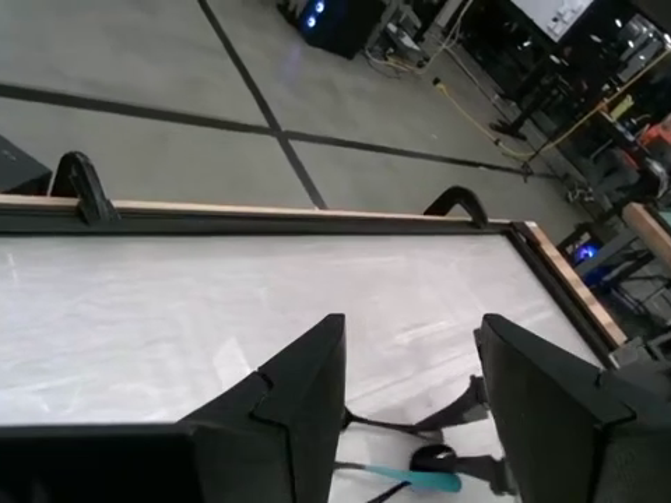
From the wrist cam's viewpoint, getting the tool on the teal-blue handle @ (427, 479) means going down.
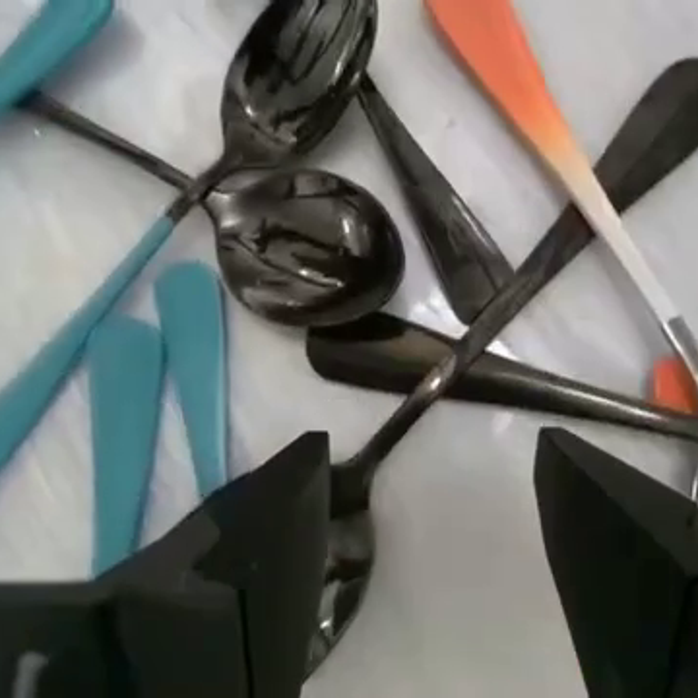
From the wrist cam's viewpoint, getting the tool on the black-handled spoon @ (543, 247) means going up.
